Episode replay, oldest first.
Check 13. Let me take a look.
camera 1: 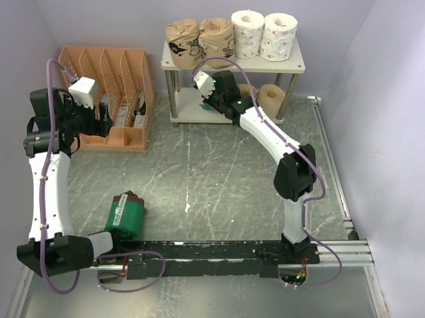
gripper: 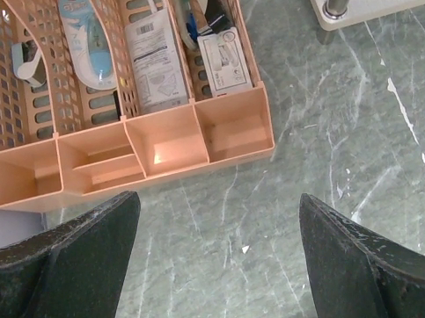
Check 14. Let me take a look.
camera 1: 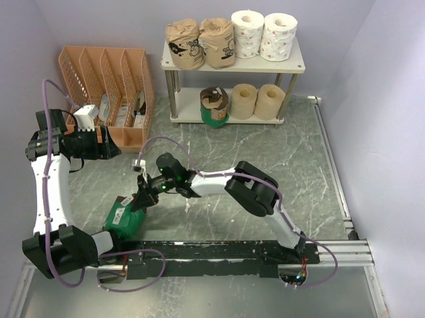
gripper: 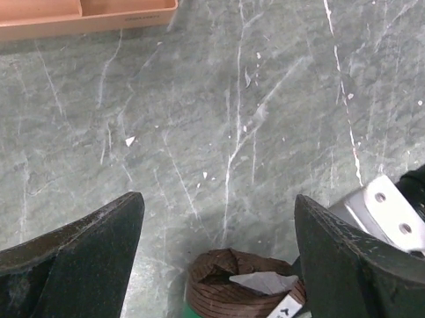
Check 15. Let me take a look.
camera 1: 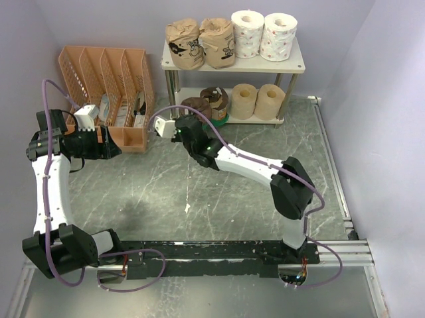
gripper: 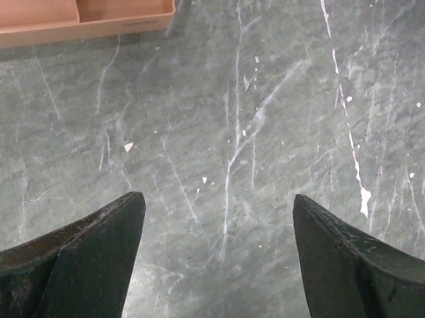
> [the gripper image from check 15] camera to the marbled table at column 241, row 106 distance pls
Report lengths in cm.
It's 37.7 cm away.
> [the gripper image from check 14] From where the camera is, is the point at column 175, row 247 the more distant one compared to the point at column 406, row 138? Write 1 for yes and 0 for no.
0
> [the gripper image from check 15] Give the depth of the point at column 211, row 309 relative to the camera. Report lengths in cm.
38.0 cm, roughly.
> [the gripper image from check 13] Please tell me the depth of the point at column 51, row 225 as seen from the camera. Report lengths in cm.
Around 47.0 cm.
